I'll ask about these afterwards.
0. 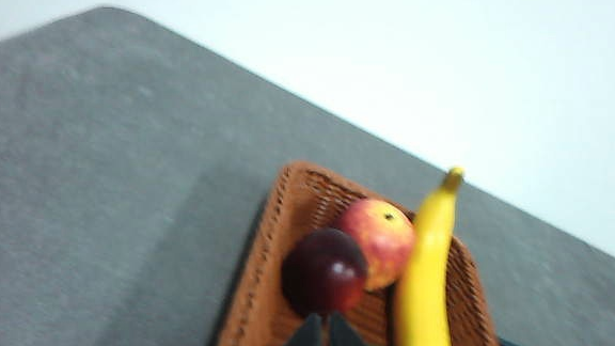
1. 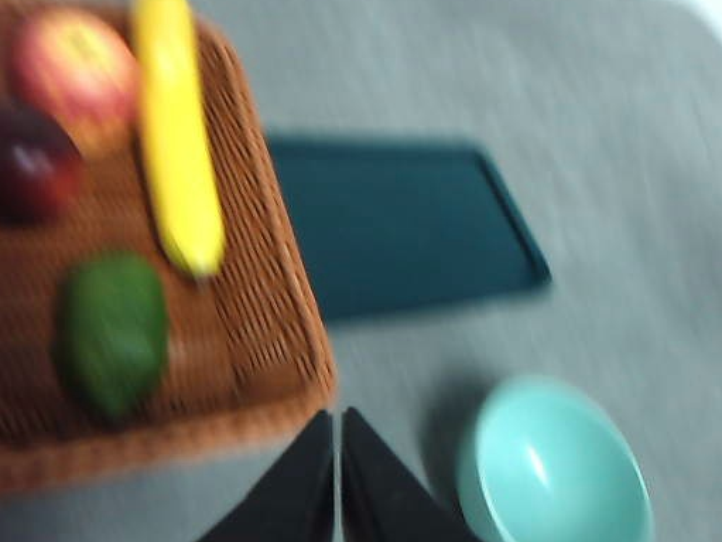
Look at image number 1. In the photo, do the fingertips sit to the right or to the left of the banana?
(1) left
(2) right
2
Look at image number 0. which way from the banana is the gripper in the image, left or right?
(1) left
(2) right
1
